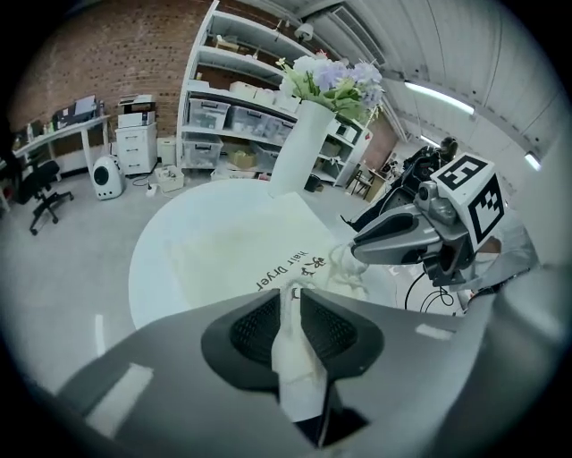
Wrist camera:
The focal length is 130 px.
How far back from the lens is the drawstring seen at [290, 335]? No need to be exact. 13 cm.
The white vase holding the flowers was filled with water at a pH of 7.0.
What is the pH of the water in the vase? A pH of 7.0.
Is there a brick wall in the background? Yes, there is.
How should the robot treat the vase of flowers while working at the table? It should move slowly around the vase and avoid bumping it, since it is tall and could tip over.
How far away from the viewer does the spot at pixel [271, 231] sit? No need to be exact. 24 cm.
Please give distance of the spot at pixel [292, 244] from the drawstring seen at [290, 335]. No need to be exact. 14 cm.
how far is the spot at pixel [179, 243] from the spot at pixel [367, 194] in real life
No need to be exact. 394 cm.
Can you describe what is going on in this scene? A gripper is holding a piece of pale cloth or cord above a round white table, where a cream-coloured bag printed with "Hair Dryer" lies flat. A second gripper with black-and-white markers reaches in from the right, near a white vase of flowers. Behind them is a workspace with white shelves, a desk and a brick wall.
